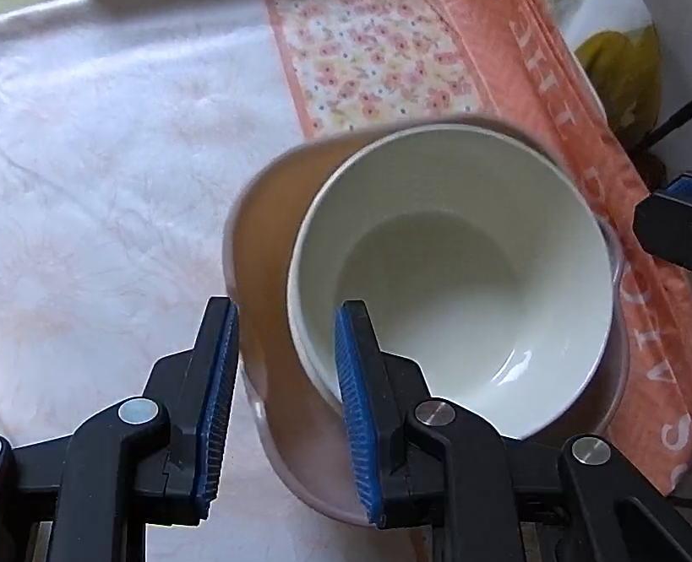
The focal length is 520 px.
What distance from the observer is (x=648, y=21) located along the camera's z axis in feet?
1.900

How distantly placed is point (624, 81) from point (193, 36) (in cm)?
51.8

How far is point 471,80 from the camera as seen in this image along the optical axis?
301 millimetres

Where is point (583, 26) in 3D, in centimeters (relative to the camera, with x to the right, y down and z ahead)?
(30.0, -29.3, 53.4)

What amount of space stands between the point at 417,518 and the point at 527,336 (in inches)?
3.99

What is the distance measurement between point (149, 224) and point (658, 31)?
889 millimetres

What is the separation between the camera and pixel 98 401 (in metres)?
0.228

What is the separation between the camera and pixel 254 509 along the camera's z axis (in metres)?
0.228

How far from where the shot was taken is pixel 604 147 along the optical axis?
0.253 meters

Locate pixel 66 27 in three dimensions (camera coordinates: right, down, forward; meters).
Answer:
(-0.179, -0.158, 0.270)

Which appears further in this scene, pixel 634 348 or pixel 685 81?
pixel 685 81

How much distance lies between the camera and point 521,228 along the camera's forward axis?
16.7cm

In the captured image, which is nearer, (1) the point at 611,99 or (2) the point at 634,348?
(2) the point at 634,348

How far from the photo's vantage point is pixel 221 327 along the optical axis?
0.345 feet

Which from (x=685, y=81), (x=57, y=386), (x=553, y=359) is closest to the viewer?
(x=553, y=359)

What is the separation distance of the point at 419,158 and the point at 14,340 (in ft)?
0.706

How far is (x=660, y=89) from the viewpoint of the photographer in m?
0.620

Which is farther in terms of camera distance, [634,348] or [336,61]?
[336,61]

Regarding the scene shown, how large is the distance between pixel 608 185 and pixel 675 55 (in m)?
0.696

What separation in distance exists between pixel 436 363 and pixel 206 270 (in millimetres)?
131

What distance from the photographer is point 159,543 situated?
0.216 meters

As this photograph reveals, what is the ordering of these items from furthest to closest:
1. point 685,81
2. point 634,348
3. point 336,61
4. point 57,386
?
point 685,81 > point 336,61 > point 634,348 > point 57,386

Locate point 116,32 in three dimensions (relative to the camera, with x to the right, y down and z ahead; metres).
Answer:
(-0.143, -0.152, 0.275)
